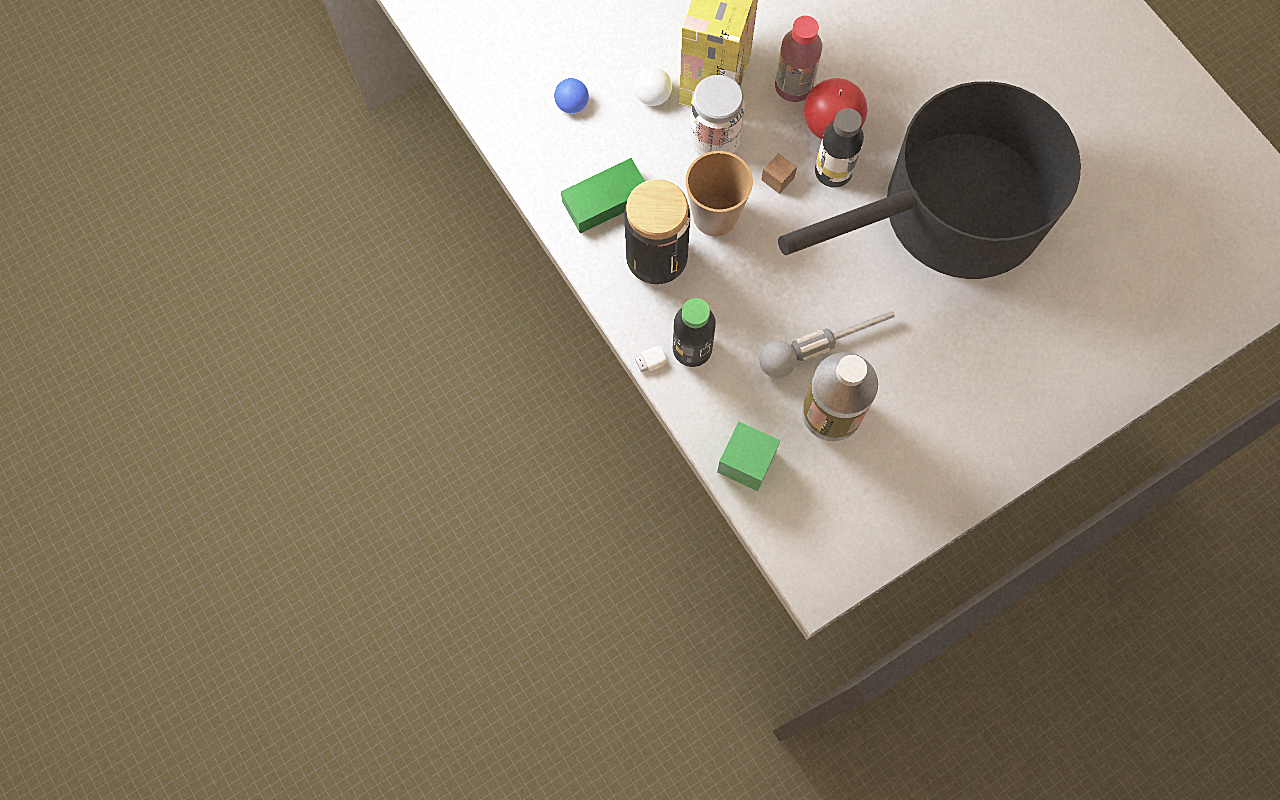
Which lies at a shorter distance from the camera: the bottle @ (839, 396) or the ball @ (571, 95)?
bottle
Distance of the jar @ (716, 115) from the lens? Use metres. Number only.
1.47
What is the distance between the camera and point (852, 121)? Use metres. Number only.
1.44
